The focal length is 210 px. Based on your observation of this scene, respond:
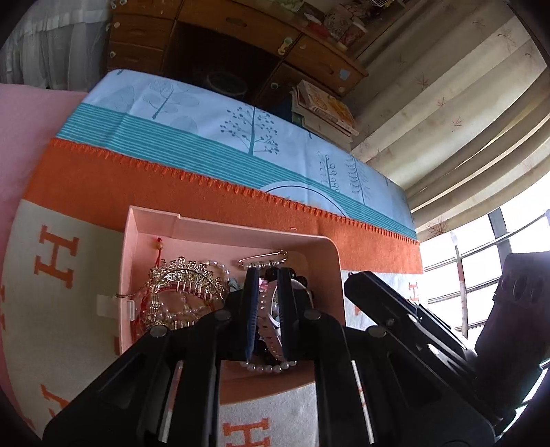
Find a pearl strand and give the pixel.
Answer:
(268, 370)

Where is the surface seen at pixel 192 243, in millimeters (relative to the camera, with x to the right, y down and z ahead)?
(-67, 24, 174)

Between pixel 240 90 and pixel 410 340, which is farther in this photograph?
pixel 240 90

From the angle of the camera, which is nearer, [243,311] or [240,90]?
[243,311]

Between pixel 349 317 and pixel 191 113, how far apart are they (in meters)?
0.323

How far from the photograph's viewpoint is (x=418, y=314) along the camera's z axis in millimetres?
115

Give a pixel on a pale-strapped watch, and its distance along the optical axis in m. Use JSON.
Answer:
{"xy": [266, 309], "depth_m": 0.147}

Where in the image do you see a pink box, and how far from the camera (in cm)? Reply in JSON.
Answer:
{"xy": [240, 228], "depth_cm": 15.4}

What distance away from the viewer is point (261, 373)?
153 millimetres

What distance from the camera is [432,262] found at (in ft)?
1.850

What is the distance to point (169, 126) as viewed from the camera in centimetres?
20.9

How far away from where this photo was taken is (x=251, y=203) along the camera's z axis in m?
0.222

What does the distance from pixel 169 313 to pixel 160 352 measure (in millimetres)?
91

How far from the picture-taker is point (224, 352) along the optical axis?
6.6cm

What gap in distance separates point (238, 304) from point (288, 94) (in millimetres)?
918

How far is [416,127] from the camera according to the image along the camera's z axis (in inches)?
19.43

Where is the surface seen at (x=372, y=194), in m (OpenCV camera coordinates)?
(0.194, -0.041, 0.368)

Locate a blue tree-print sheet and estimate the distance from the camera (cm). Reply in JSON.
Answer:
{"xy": [206, 130], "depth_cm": 23.3}

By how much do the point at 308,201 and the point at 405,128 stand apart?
1.908 ft

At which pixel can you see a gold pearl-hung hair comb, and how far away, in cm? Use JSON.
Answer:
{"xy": [182, 279], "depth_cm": 14.4}

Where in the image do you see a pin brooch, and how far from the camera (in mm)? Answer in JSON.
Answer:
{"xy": [262, 259], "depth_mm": 201}

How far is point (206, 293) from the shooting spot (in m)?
0.149

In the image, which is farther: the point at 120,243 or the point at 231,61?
the point at 231,61
